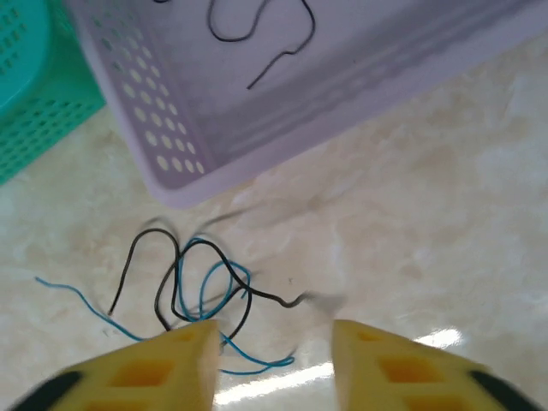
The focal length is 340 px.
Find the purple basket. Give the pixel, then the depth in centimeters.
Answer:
[154,128], 18.6 centimeters

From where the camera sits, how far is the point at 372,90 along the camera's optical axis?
8.78 inches

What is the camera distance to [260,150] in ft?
0.513

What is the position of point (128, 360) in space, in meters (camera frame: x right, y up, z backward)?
(-0.031, -0.032, -0.071)

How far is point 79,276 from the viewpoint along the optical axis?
270 millimetres

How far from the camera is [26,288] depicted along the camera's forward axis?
0.279 m

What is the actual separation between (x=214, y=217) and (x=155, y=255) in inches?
2.22

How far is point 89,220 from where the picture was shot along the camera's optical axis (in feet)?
0.874

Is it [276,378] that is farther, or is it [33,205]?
[33,205]

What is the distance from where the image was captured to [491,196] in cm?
21.3

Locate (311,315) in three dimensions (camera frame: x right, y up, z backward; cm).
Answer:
(2.6, -7.5, -23.7)

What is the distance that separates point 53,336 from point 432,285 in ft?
0.978

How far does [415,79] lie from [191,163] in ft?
0.443

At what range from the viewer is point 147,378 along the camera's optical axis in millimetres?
72

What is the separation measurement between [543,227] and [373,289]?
111 millimetres

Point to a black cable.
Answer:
(254, 25)

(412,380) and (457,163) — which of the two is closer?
(412,380)

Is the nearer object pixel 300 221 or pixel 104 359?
pixel 104 359

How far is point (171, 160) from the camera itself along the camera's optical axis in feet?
0.618
